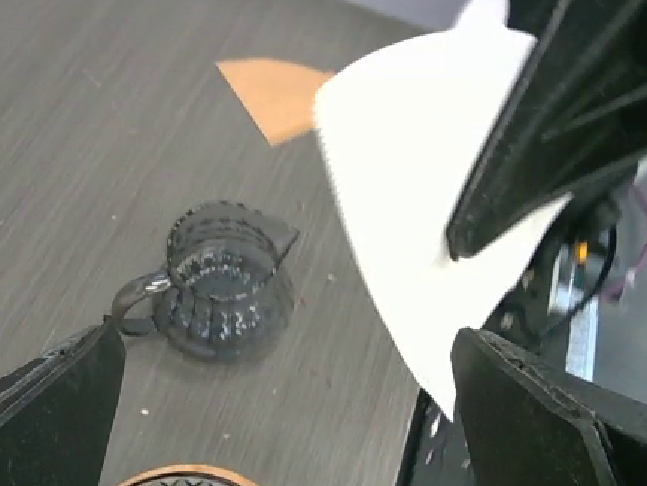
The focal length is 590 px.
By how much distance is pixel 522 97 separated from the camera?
152 millimetres

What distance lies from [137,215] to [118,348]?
379 mm

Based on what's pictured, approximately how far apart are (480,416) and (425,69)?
78mm

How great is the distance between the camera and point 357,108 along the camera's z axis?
0.127 metres

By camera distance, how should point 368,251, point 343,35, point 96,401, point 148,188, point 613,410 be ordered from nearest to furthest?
1. point 613,410
2. point 96,401
3. point 368,251
4. point 148,188
5. point 343,35

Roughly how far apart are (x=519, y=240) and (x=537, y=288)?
35.1 centimetres

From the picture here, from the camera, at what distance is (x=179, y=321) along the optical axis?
41.2cm

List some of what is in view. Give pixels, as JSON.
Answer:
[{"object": "glass server", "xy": [219, 285]}]

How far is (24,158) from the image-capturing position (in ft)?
1.685

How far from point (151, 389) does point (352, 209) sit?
0.341 metres

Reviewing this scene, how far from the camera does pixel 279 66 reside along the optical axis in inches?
24.43

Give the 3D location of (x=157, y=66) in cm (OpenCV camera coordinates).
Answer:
(-16.9, -17.9, 59.6)

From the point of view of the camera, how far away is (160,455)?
403 mm

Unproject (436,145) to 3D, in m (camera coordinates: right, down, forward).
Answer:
(0.028, -0.024, 0.147)

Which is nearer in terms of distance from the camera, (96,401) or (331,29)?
(96,401)

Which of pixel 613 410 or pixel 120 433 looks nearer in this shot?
pixel 613 410

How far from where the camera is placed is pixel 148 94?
57.4 cm

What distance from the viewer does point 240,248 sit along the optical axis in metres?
0.469
